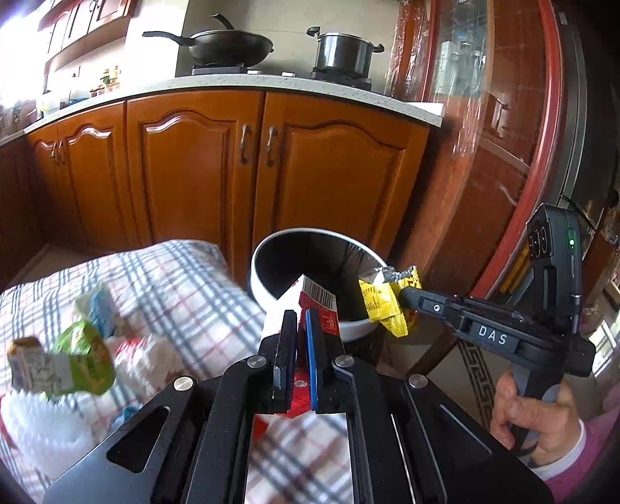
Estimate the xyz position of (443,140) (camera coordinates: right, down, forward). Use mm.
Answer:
(434, -343, 563)

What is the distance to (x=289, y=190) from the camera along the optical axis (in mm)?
660

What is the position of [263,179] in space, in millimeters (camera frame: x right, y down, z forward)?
(-99, -210, 641)

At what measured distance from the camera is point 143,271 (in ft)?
0.94

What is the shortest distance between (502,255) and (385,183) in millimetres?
395

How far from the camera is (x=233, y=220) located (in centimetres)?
72.1

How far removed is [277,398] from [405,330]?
15.9 cm

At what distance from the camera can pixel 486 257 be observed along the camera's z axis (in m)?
0.58

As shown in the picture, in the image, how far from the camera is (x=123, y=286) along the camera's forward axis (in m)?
0.26

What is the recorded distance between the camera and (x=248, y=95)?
505 mm

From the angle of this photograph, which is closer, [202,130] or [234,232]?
[202,130]

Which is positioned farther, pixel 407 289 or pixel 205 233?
pixel 205 233

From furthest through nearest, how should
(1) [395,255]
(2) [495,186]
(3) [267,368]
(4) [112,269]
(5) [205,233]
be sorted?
(1) [395,255] > (5) [205,233] > (2) [495,186] > (4) [112,269] > (3) [267,368]

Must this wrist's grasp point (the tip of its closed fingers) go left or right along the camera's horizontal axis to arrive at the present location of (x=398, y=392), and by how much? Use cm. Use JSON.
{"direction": "right", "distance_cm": 3.0}

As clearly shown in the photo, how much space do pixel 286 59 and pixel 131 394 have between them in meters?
1.26

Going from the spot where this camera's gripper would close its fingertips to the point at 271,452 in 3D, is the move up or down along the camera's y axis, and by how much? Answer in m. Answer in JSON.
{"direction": "down", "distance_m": 0.130}

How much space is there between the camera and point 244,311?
0.864 feet

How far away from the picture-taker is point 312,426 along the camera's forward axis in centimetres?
17.4

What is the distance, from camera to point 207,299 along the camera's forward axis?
0.885ft

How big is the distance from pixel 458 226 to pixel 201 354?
64.1cm

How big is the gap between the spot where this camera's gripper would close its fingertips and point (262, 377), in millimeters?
62

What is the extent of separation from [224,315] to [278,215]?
488 millimetres

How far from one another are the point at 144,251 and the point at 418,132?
689 millimetres

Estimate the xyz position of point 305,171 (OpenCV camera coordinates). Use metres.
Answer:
(0.017, -0.226, 0.628)

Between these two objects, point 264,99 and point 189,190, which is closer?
point 264,99

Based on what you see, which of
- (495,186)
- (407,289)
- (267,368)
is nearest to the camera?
(267,368)

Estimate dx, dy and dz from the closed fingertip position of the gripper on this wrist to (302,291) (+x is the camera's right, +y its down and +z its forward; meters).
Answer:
(0.002, -0.012, 0.015)
